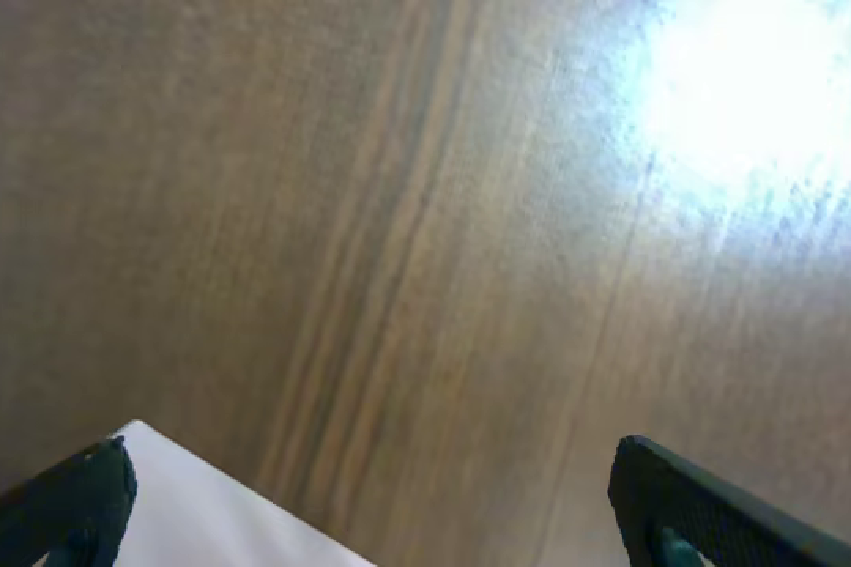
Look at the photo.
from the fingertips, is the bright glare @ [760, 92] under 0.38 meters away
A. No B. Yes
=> B. Yes
